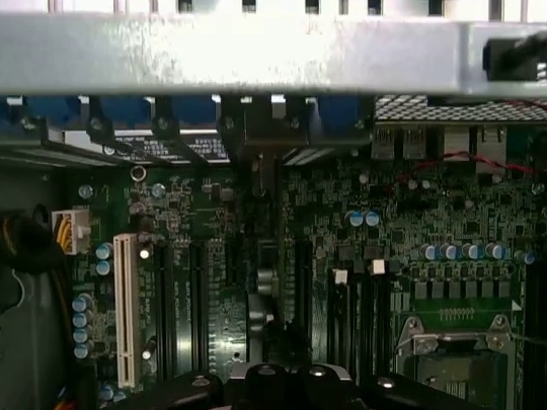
Input: Which is nearest the camera out of the spot at pixel column 101, row 265 and the spot at pixel column 85, row 114?
Output: the spot at pixel column 85, row 114
Input: Is the separation between the spot at pixel column 496, row 326 and the camera under 44 cm? Write 1 for yes and 0 for no.
Output: 1
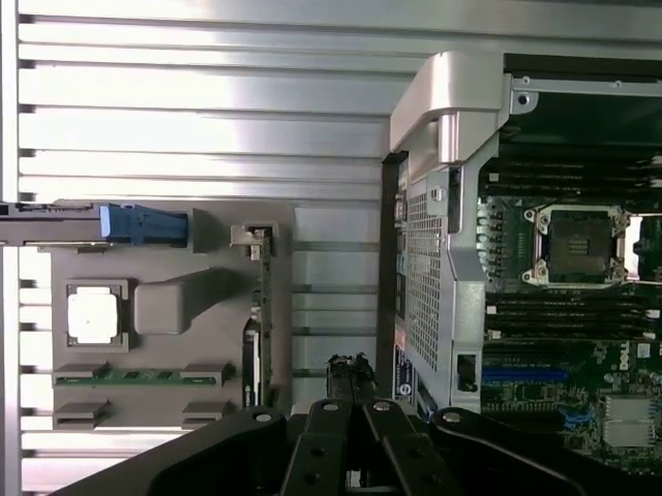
Input: Is the separation between the spot at pixel column 612, row 16 and the camera under 17 cm? Write 1 for yes and 0 for no.
Output: 0
